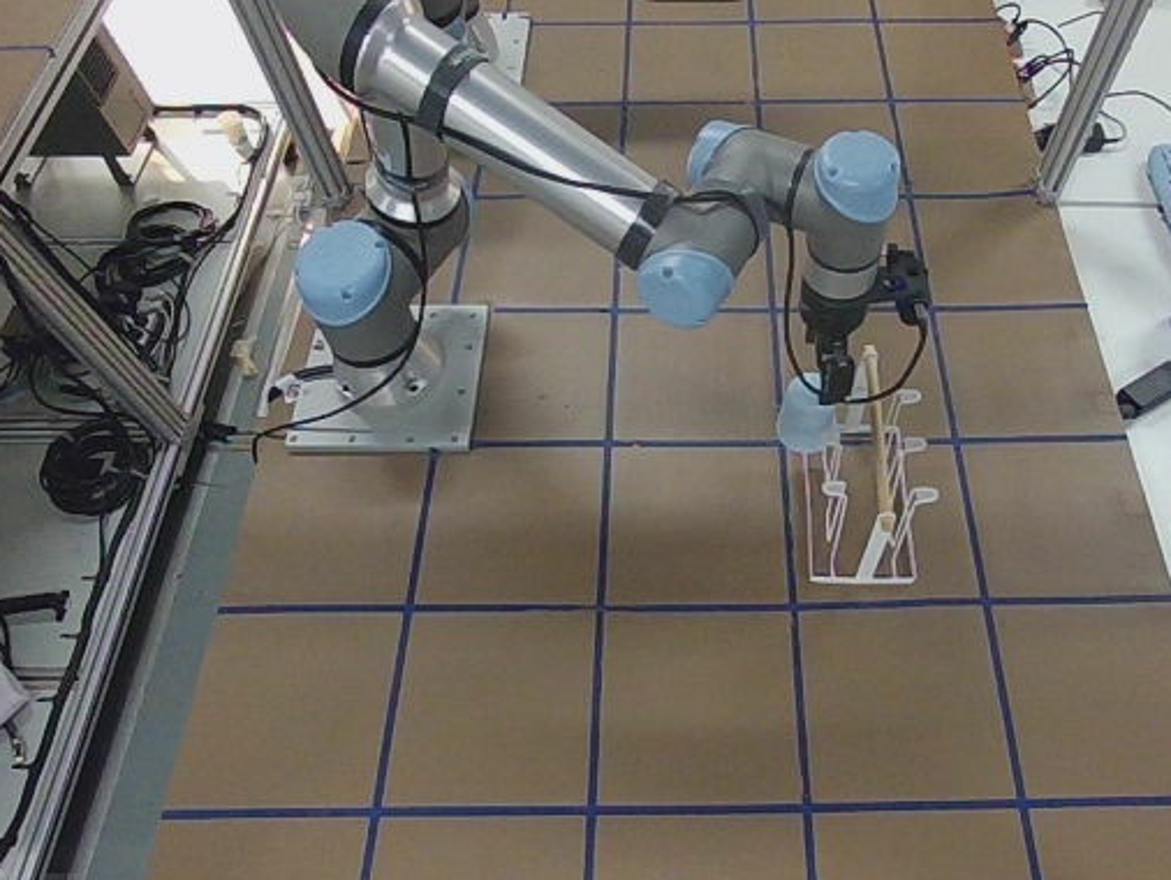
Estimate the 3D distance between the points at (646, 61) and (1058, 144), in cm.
76.5
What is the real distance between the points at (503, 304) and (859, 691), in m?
0.771
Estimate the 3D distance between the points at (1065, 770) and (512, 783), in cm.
62.3
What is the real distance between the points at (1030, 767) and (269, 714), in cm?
88.0
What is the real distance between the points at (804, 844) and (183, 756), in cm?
71.1
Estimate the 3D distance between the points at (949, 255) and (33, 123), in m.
1.620
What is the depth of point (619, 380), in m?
1.236
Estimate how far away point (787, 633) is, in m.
1.047
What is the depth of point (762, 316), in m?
1.297
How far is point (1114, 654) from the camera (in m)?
1.028
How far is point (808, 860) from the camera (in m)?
0.918
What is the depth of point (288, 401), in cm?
121.3
